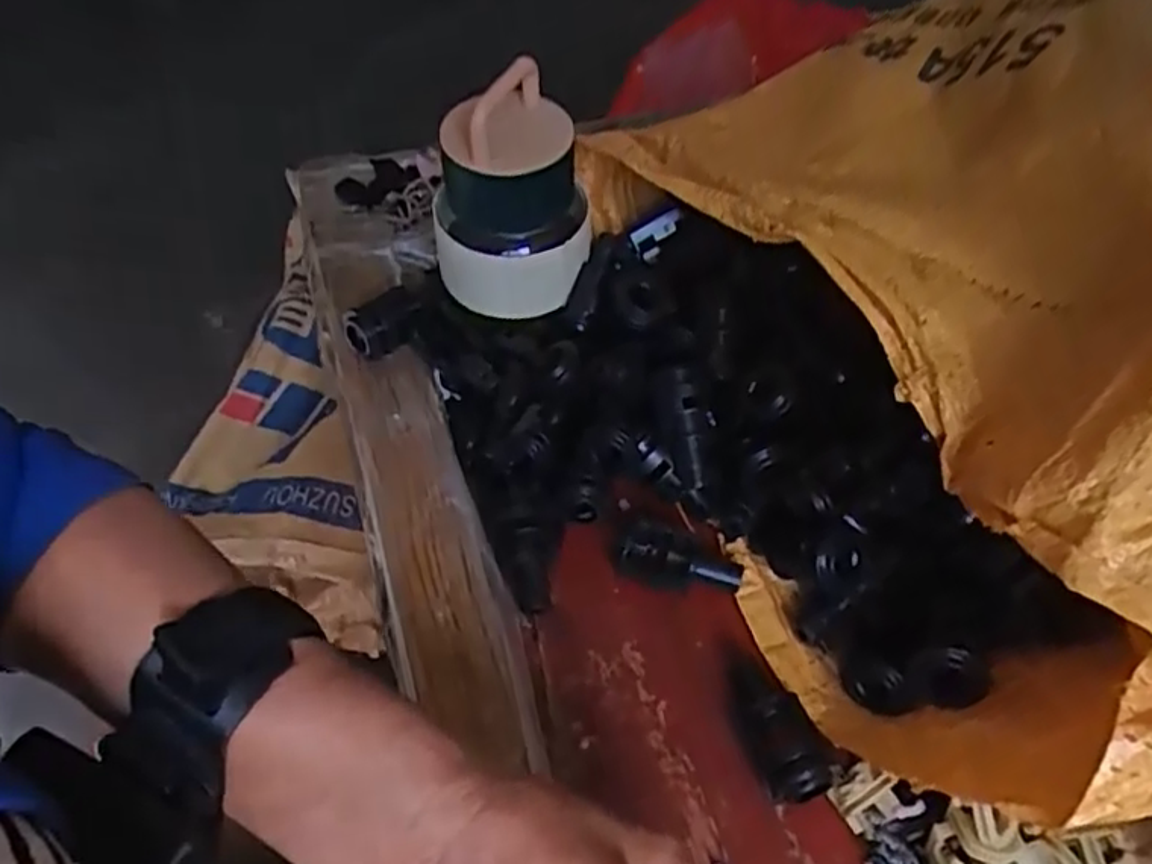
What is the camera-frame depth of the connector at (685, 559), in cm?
37.4
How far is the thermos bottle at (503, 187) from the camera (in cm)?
41.5
